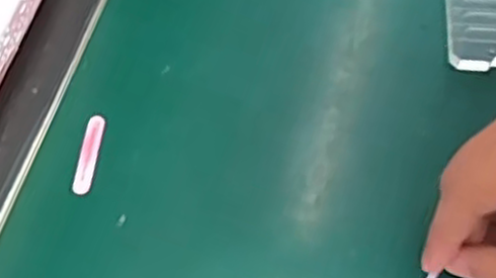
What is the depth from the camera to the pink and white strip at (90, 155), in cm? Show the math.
Opposite edges: (98, 115), (79, 195)
Physical span across the line of sight ≈ 5.2 cm
Span in pixels = sqrt((98 - 79)^2 + (195 - 115)^2) = 82 px
Focal length ≈ 740 px
Distance from the camera = focal length * physical span / span in pixels = 740 * 5.2 / 82 = 46.9 cm
